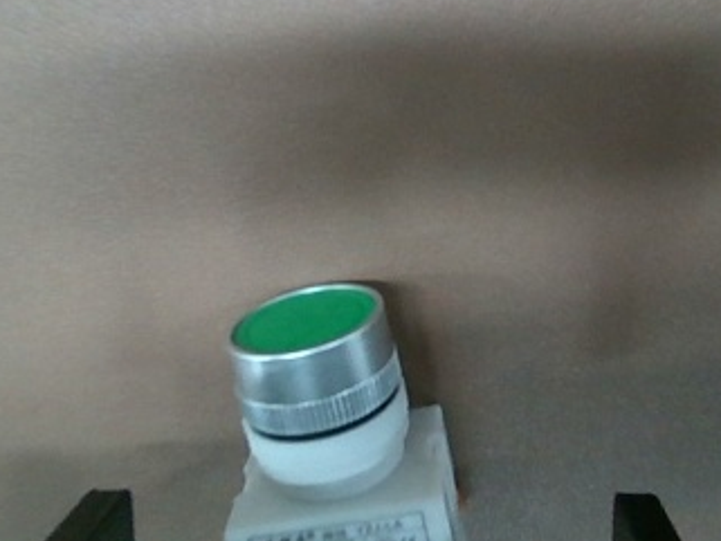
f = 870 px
[request] dist the pale green button at [315, 416] to pixel [234, 133]?
[reply] 49 mm.
[request] What depth does the camera see the pale green button at [315, 416] at?
[reply] 146 mm.
[request] how far is pixel [252, 387] from pixel [418, 409] in real life
[reply] 35 mm.
[request] Find the distance between pixel [70, 418] and the camera.
[reply] 173 mm.
